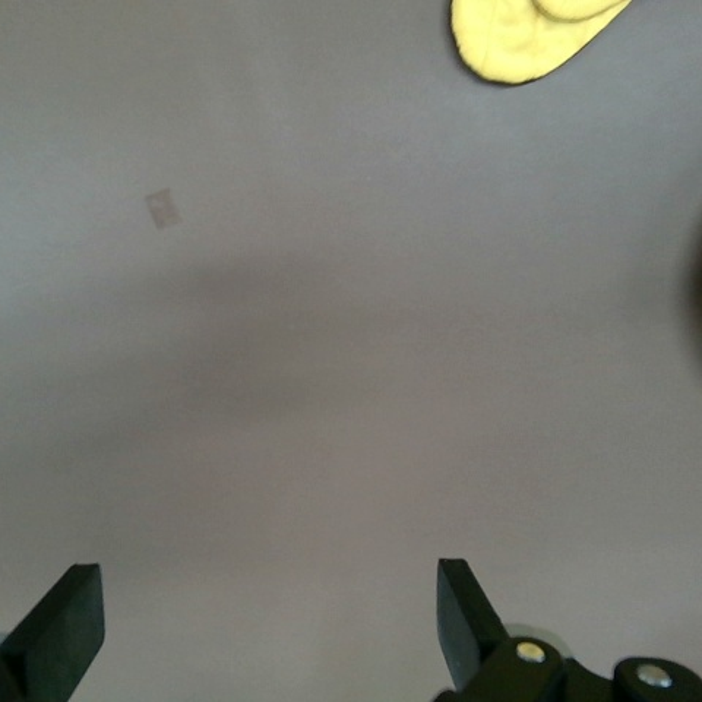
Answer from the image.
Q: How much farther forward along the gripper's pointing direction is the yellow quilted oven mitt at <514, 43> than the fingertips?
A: Approximately 0.278 meters
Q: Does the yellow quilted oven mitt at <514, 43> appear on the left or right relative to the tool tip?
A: Right
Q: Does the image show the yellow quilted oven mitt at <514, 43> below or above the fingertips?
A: Above
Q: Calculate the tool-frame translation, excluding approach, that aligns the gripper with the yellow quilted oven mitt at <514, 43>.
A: Right 0.162 meters / up 0.272 meters
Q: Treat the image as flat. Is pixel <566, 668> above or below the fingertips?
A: Below
